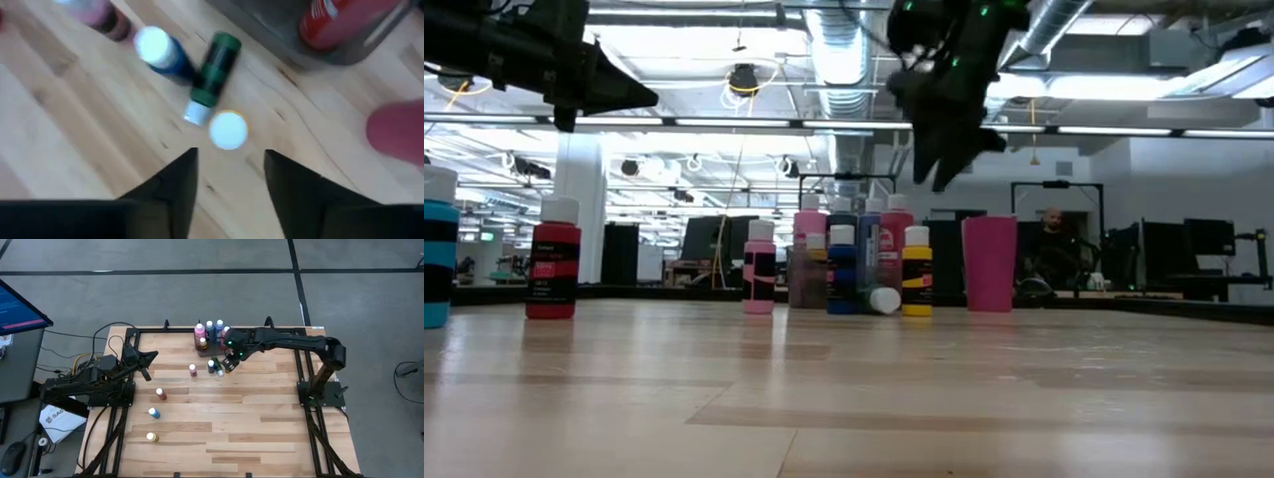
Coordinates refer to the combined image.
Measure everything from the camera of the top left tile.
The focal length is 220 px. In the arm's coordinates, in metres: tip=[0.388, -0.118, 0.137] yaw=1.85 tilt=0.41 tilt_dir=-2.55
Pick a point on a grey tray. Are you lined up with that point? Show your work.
Grey tray: pixel (318, 50)
Spot straight below the gripper: (235, 148)
Offset right in the picture ≈ 0.087 m
Offset up in the picture ≈ 0.099 m
Picture right, in the arm's axes = (cos(yaw), sin(yaw)) = (cos(1.85), sin(1.85)) = (-0.276, 0.961)
Picture up, in the arm's axes = (-sin(yaw), cos(yaw)) = (-0.961, -0.276)
Move = offset right * picture right + offset up * picture up = 0.087 * (-0.276, 0.961) + 0.099 * (-0.961, -0.276) = (-0.119, 0.056) m
Target = tip + move = (0.388, -0.118) + (-0.119, 0.056) = (0.269, -0.062) m
Distance to move = sqrt((-0.119)^2 + 0.056^2) = 0.132 m
Lined up (within 0.02 m)? 0.132 >= 0.02, so no
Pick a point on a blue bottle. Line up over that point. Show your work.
Blue bottle: pixel (162, 51)
Spot straight below the gripper: (235, 148)
Offset right in the picture ≈ -0.054 m
Offset up in the picture ≈ 0.070 m
Picture right, in the arm's axes = (cos(yaw), sin(yaw)) = (cos(1.85), sin(1.85)) = (-0.276, 0.961)
Picture up, in the arm's axes = (-sin(yaw), cos(yaw)) = (-0.961, -0.276)
Move = offset right * picture right + offset up * picture up = -0.054 * (-0.276, 0.961) + 0.070 * (-0.961, -0.276) = (-0.052, -0.071) m
Target = tip + move = (0.388, -0.118) + (-0.052, -0.071) = (0.336, -0.189) m
Distance to move = sqrt((-0.052)^2 + (-0.071)^2) = 0.088 m
Lined up before moving (within 0.02 m)? 0.088 >= 0.02, so no
